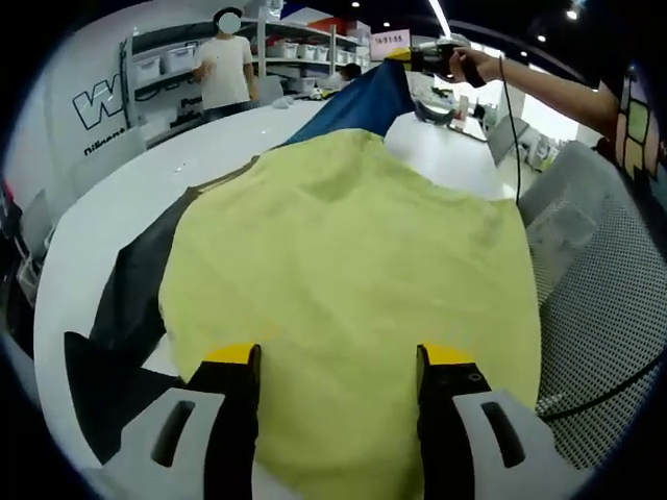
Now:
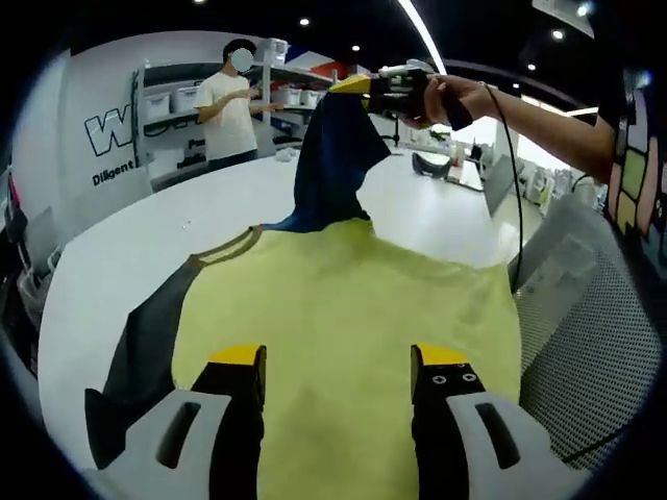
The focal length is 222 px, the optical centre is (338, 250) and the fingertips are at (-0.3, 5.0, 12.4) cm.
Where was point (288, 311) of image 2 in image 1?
[292, 227]
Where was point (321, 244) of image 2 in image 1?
[327, 167]
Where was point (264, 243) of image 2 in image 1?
[265, 167]
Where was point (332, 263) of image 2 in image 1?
[339, 183]
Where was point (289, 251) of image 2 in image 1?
[293, 174]
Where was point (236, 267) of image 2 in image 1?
[234, 192]
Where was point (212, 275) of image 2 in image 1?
[208, 202]
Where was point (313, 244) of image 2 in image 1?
[318, 167]
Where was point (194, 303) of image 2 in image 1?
[188, 229]
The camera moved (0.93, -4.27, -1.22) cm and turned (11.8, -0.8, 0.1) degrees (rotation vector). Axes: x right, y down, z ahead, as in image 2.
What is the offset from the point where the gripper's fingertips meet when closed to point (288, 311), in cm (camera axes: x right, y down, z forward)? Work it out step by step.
In image 1: (292, 227)
Lens distortion: too large to triangulate
Depth by eye ≈ 21.8 cm
Right of the camera ≈ -5.1 cm
Down from the camera ≈ 6.3 cm
Offset = (right, down, depth) - fingertips = (-5.1, 6.3, 21.8) - (-0.3, 5.0, 12.4) = (-4.8, 1.3, 9.4) cm
Would the fingertips close on that exact spot? no
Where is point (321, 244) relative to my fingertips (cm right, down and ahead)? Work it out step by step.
In image 1: (327, 167)
Lens distortion: too large to triangulate
Depth by eye ≈ 30.5 cm
Right of the camera = (x - centre x) * depth / focal length = (321 - 338) * 30.5 / 222 = -2.3 cm
Down from the camera = (y - centre y) * depth / focal length = (244 - 250) * 30.5 / 222 = -0.8 cm
Offset = (right, down, depth) - fingertips = (-2.3, -0.8, 30.5) - (-0.3, 5.0, 12.4) = (-2.0, -5.8, 18.1) cm
Would the fingertips close on that exact spot? no
